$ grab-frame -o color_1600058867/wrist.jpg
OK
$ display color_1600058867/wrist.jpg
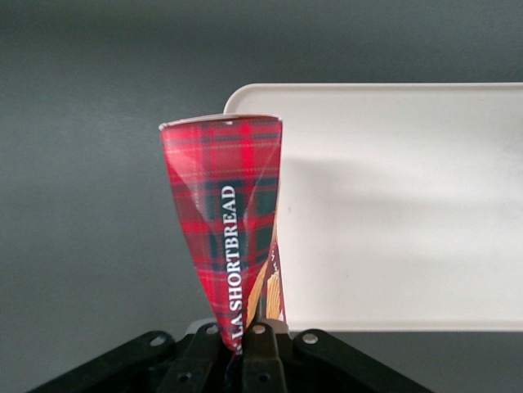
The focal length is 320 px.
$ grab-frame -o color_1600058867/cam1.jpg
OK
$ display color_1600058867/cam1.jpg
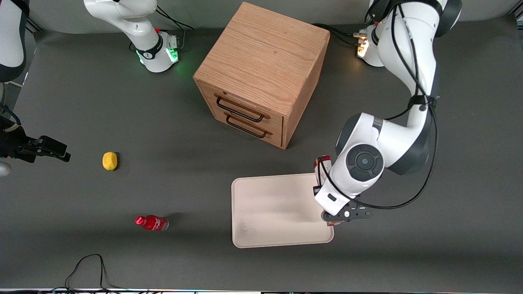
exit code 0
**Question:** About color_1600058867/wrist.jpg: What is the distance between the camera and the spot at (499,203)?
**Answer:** It's roughly 13 inches from the lens.

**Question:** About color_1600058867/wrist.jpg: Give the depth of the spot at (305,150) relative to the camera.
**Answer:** Estimated at 13 inches.

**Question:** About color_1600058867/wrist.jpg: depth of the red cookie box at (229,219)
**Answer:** Close to 4 inches.

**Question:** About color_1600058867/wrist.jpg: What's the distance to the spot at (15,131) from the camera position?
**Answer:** It's about 13 inches away.

